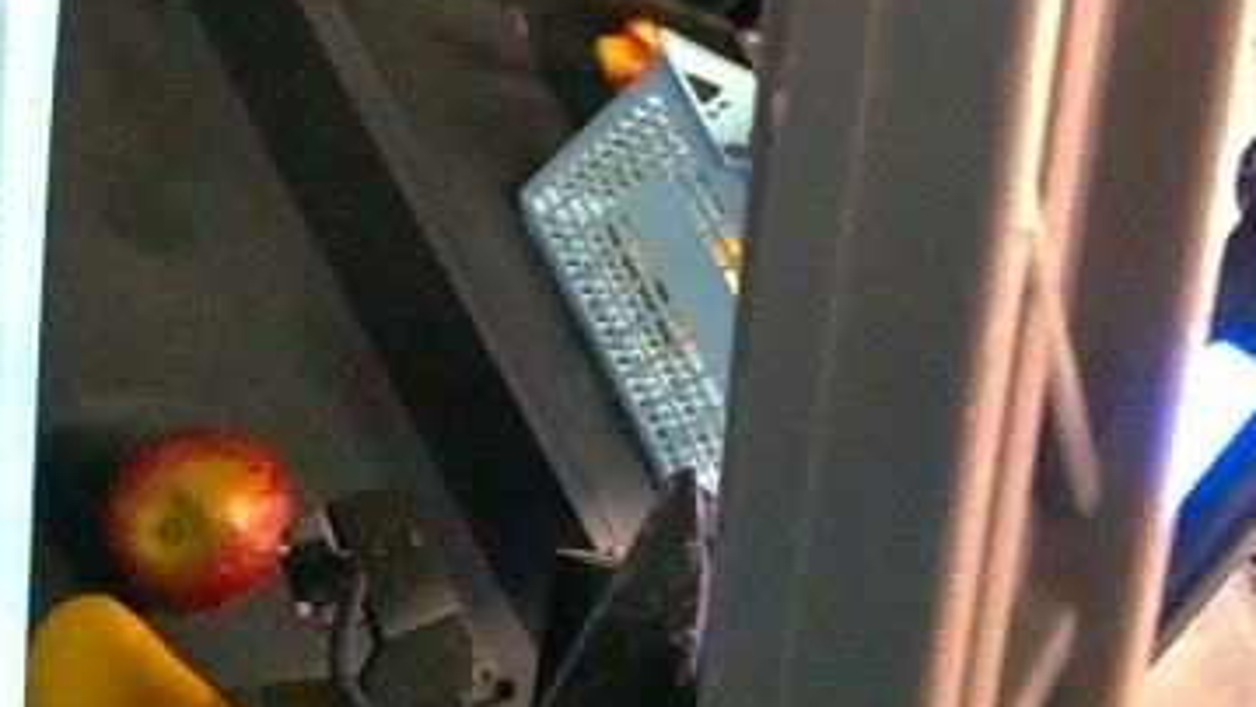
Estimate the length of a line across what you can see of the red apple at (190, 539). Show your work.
Real size ≈ 7.4 cm
Opposite edges: (168, 605), (229, 430)
Apparent size = sqrt((229 - 168)^2 + (605 - 430)^2) = 185 px
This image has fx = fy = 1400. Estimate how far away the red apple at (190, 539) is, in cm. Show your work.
Distance from the camera = focal length * real size / apparent size = 1400 * 7.4 / 185 = 56.0 cm
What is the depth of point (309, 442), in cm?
71.1
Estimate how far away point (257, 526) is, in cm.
56.9
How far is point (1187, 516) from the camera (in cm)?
28.3
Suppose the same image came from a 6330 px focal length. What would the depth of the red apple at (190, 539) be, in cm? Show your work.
Distance from the camera = focal length * real size / apparent size = 6330 * 7.4 / 185 = 253.2 cm
